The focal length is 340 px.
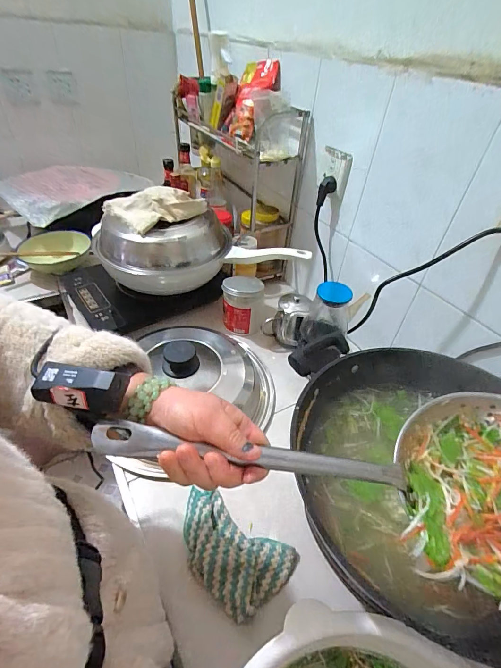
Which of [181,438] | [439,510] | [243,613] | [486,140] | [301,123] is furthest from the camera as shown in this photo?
[301,123]

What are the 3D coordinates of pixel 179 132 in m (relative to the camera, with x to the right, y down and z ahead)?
(-0.235, -0.661, 1.134)

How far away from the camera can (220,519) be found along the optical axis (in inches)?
19.91

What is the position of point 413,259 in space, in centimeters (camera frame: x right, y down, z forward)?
(30.8, -14.0, 64.0)

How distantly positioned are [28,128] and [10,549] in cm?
143.7

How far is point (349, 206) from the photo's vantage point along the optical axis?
765 mm

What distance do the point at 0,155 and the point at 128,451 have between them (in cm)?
134.7

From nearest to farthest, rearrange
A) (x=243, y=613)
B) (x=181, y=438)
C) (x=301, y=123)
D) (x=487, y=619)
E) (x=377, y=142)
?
(x=181, y=438)
(x=487, y=619)
(x=243, y=613)
(x=377, y=142)
(x=301, y=123)

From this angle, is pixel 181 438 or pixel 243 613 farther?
pixel 243 613

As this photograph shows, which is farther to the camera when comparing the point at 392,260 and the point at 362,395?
the point at 392,260

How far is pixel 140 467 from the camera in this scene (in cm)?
57.2

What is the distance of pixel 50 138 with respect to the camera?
1207 mm

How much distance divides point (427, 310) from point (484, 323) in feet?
0.369

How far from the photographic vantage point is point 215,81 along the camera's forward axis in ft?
3.028

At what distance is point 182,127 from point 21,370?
1055 mm

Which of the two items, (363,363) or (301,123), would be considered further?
(301,123)

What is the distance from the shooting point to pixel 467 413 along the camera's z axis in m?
0.362

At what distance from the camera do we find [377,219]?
70.7 cm

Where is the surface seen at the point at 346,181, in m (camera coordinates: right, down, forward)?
(0.209, -0.328, 0.740)

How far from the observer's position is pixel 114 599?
0.283 m

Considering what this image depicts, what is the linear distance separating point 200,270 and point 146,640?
63.9cm

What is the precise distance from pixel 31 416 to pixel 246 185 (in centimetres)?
99.9

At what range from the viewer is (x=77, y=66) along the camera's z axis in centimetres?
112.7
